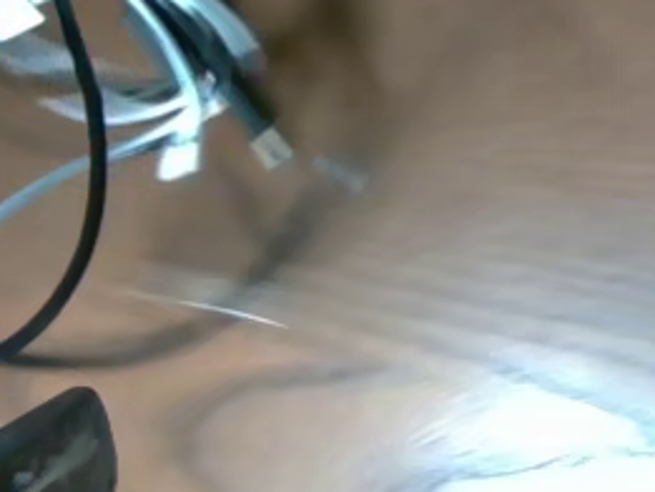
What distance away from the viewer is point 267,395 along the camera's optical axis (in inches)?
12.36

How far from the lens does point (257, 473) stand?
319mm

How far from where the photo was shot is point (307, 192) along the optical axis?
30.0cm

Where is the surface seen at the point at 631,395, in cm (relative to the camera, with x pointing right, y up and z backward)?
(9.3, -4.6, -24.2)

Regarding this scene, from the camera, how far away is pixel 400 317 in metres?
0.28

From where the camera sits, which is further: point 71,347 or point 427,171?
point 71,347

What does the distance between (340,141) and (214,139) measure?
0.180 feet

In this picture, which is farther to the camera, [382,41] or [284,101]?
[284,101]

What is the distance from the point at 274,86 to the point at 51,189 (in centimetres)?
11.8

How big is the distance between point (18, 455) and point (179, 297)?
246mm

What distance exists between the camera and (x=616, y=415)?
0.24 m

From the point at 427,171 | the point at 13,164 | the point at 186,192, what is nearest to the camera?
the point at 427,171

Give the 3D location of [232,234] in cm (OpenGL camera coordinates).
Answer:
(-3.4, 0.5, -31.9)

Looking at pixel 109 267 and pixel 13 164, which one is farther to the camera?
pixel 13 164

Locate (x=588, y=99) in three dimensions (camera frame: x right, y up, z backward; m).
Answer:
(0.082, 0.046, -0.243)

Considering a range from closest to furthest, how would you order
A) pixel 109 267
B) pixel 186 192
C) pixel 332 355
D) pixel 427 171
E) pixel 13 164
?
pixel 427 171 < pixel 332 355 < pixel 186 192 < pixel 109 267 < pixel 13 164

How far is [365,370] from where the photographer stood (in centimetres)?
29.2

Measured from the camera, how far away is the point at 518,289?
0.852 feet

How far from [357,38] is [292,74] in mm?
29

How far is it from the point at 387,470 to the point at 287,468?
0.04 meters

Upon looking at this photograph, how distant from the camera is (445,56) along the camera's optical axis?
10.55 inches

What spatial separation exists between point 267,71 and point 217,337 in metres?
0.10

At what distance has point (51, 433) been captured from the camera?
0.311 feet
